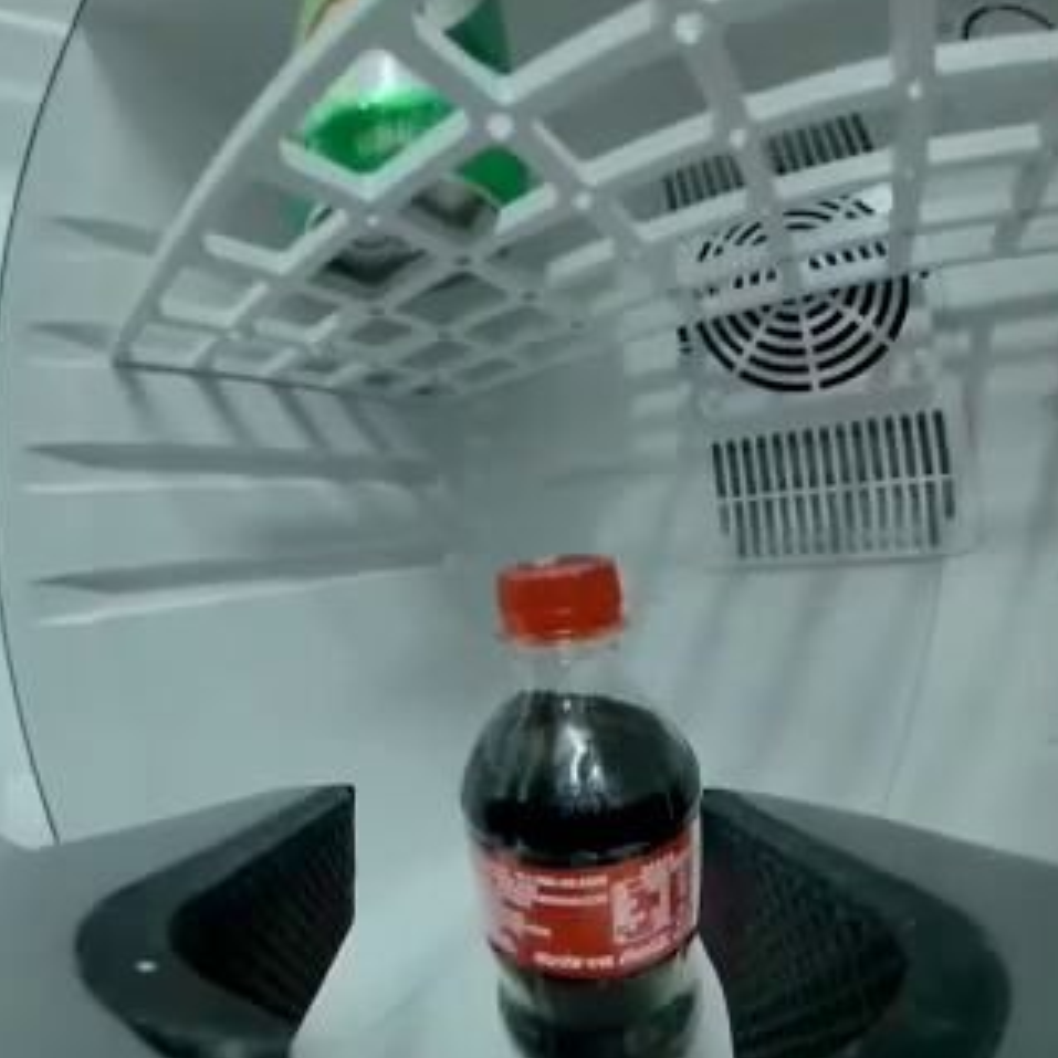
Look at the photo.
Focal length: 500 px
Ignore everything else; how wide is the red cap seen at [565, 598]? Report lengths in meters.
approximately 0.017 m
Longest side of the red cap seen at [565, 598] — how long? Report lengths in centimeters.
approximately 2.7 cm
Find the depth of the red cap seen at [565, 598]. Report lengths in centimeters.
approximately 10.7 cm
